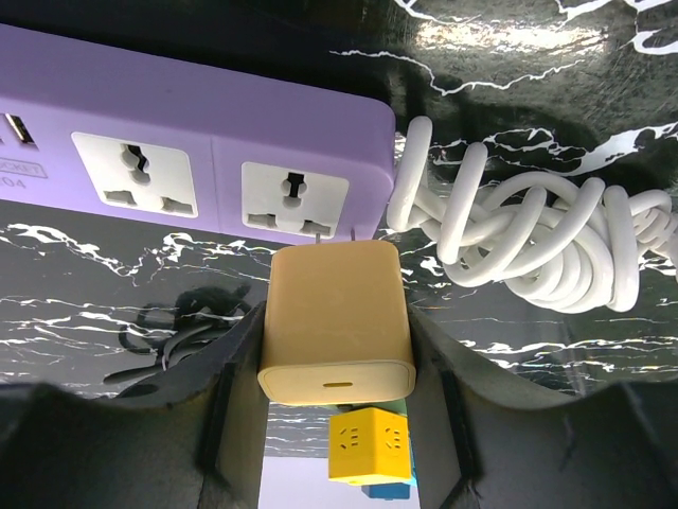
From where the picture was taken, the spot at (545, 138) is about 16.0 cm away.
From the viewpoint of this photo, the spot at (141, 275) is 25.5 cm away.
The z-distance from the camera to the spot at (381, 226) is 20.9 cm.
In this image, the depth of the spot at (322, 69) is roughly 13.7 cm.
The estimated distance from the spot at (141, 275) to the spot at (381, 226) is 15.3 cm.
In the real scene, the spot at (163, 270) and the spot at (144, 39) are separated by 14.9 cm, point to point.
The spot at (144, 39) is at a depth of 13.0 cm.
